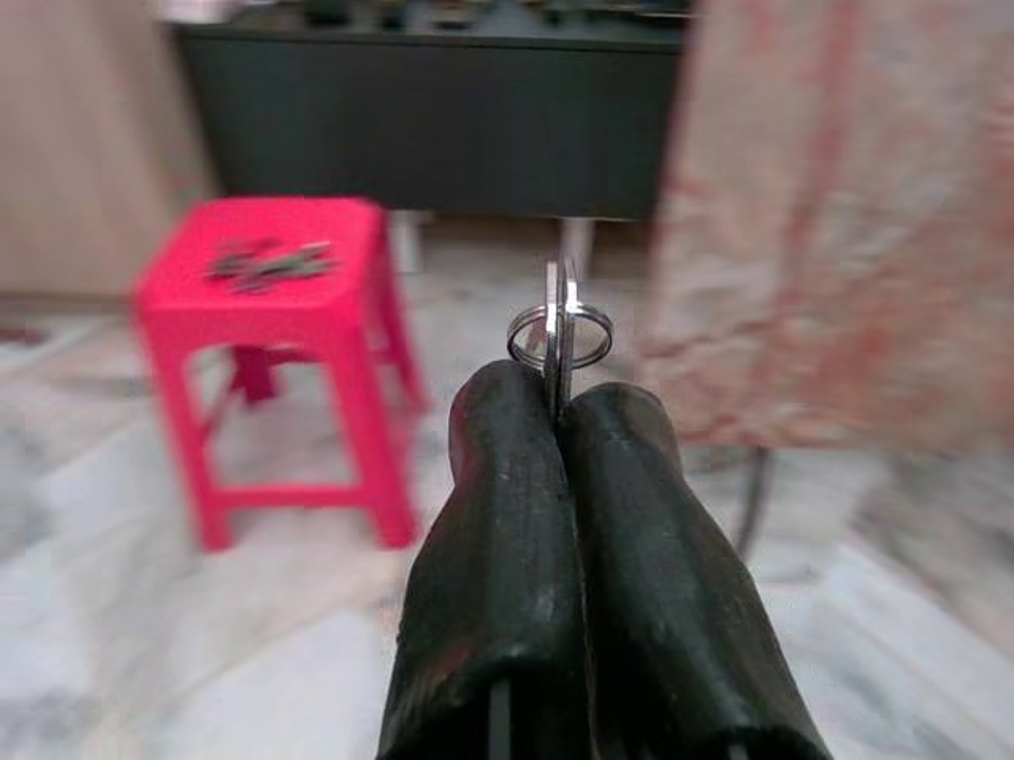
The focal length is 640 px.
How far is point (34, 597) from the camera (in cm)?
90.3
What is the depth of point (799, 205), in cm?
64.3
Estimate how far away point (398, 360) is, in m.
1.123
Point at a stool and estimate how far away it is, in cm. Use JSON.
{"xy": [333, 328], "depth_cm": 75.0}
